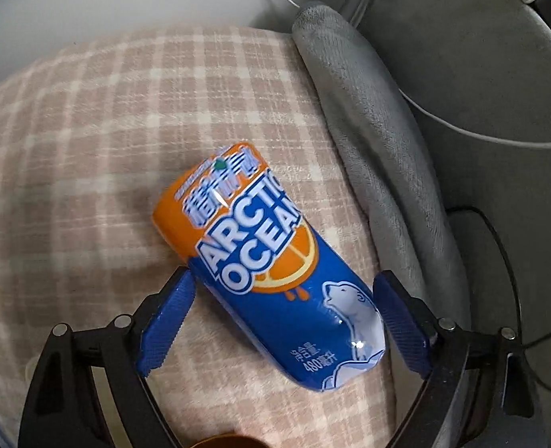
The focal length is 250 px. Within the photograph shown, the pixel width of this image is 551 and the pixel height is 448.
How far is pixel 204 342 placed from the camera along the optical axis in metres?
0.135

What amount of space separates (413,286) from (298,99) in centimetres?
17.2

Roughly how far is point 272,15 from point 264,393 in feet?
1.256

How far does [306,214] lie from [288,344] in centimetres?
9.4

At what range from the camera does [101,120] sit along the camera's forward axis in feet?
0.454

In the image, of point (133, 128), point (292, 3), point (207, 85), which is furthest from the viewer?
point (292, 3)

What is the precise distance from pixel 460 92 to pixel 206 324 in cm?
23.3

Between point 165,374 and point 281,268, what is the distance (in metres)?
0.109

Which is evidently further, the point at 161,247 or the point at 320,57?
the point at 320,57

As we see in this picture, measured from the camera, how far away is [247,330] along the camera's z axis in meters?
0.104

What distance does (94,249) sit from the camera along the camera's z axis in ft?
0.405

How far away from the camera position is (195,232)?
3.71 inches

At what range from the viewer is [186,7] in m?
0.188

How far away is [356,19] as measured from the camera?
7.61 inches

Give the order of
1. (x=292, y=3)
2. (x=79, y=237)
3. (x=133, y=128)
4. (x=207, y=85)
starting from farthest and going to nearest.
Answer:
(x=292, y=3) > (x=207, y=85) > (x=133, y=128) > (x=79, y=237)

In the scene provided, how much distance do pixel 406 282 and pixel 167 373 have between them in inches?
6.60

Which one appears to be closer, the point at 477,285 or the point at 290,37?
the point at 477,285

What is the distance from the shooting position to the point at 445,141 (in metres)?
0.145

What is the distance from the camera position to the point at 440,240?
14.2 centimetres

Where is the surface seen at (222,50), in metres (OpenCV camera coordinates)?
(-0.049, -0.156, 0.180)

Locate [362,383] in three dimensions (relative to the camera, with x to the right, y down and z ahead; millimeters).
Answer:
(66, 127, 156)

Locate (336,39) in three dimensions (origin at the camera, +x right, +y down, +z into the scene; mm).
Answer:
(53, -158, 164)

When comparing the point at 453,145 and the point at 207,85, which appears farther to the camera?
the point at 207,85
